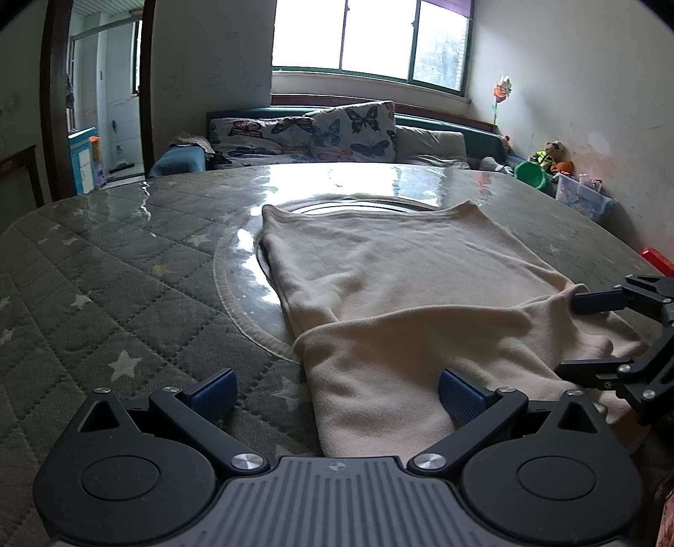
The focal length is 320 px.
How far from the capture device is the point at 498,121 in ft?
7.40

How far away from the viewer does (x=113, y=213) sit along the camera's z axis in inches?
13.06

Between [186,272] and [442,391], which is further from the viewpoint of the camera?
[186,272]

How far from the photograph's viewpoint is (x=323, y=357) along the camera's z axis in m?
0.15

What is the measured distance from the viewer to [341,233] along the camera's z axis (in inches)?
12.45

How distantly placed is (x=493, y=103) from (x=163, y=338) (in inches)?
123.14

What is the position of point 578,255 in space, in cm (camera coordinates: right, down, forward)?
(35.3, -6.3, 36.8)

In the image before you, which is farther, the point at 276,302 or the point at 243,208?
the point at 243,208

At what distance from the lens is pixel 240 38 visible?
132.7 centimetres

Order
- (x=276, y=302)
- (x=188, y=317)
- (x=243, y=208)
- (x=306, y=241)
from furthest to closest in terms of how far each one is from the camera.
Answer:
(x=243, y=208) > (x=306, y=241) > (x=276, y=302) > (x=188, y=317)

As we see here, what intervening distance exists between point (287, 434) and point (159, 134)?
2051 mm

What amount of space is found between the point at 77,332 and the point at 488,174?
2.771 feet

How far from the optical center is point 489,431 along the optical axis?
73 mm

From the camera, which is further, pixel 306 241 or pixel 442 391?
pixel 306 241

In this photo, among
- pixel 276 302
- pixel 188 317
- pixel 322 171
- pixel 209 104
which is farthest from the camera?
pixel 209 104

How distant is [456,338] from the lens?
0.18 metres

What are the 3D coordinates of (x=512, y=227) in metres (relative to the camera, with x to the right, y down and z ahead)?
(0.246, -0.102, 0.401)

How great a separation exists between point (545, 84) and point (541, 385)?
8.975 ft

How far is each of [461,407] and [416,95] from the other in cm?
297.6

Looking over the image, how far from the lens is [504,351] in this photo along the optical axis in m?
0.18

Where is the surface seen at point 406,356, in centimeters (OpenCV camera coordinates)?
(3.4, 3.2, 16.5)

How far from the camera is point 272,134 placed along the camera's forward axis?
1541 millimetres

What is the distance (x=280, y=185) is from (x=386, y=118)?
165.3cm
